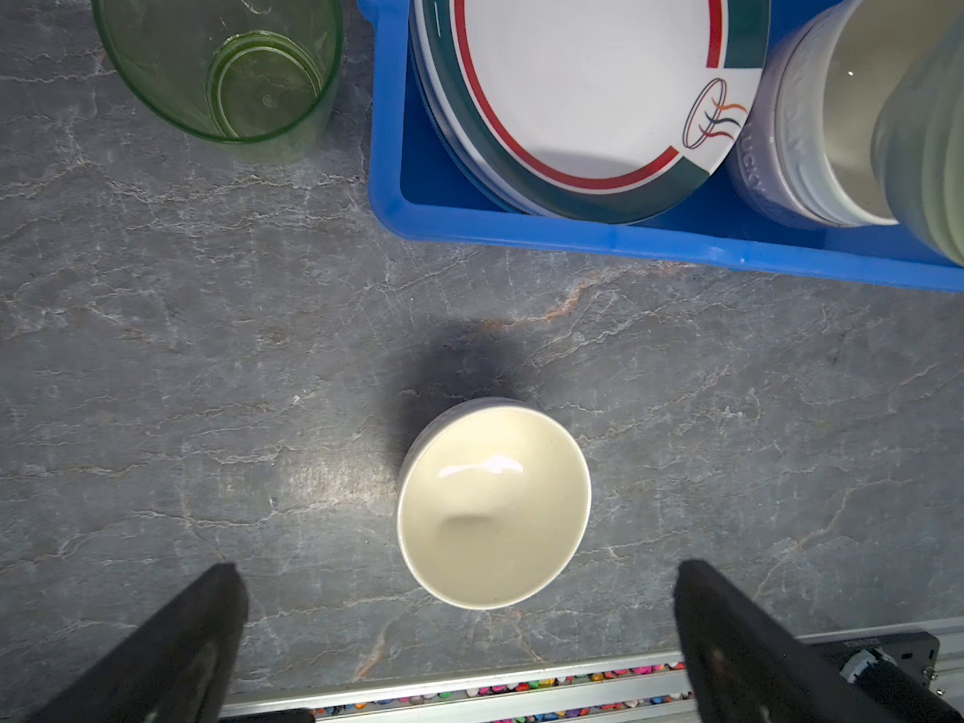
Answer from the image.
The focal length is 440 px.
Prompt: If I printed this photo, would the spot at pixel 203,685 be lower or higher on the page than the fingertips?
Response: lower

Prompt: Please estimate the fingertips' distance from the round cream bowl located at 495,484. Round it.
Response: about 22 cm

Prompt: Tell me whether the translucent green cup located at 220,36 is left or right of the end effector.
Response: left

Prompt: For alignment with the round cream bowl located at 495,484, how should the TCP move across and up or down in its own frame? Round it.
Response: right by 4 cm / down by 13 cm

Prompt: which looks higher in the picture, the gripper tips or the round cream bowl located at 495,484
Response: the round cream bowl located at 495,484

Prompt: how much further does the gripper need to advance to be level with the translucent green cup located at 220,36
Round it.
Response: about 22 cm

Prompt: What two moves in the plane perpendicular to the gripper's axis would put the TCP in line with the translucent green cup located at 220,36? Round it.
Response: left by 12 cm / up by 12 cm

